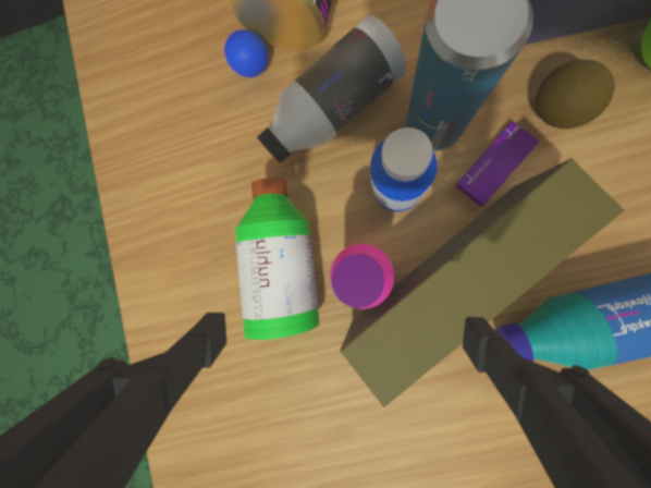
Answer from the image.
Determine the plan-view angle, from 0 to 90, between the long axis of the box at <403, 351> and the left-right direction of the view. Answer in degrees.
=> 40
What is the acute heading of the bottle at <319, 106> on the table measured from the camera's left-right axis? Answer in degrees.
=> 40
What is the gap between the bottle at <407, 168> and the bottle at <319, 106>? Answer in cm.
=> 4.5
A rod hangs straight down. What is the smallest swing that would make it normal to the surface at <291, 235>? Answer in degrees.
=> 45
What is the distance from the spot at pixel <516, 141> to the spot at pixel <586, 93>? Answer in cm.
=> 5.6
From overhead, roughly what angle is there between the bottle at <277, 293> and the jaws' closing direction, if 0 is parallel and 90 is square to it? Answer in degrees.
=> 82
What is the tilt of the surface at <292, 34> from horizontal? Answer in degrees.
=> 90
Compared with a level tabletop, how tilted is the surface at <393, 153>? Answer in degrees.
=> 0
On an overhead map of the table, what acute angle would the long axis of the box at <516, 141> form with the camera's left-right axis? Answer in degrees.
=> 48
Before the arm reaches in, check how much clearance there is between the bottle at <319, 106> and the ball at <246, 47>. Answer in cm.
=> 4.4
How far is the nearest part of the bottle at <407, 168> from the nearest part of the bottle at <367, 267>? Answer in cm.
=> 3.6
